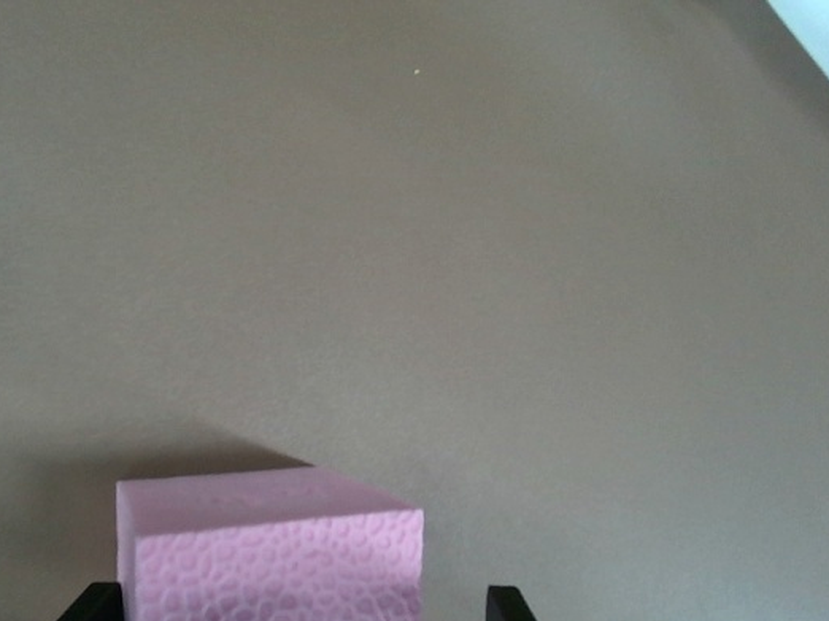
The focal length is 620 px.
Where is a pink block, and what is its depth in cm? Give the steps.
Position in the image: (269, 580)
Edge pixels: (127, 614), (418, 614)
Span in pixels = 418 − 127 = 291 px
Physical span ≈ 6.0 cm
Depth = focal length × physical span / span in pixels = 620 × 6.0 / 291 = 12.8 cm
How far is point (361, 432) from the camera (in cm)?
19.6
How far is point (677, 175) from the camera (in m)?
0.248
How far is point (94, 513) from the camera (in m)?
0.166
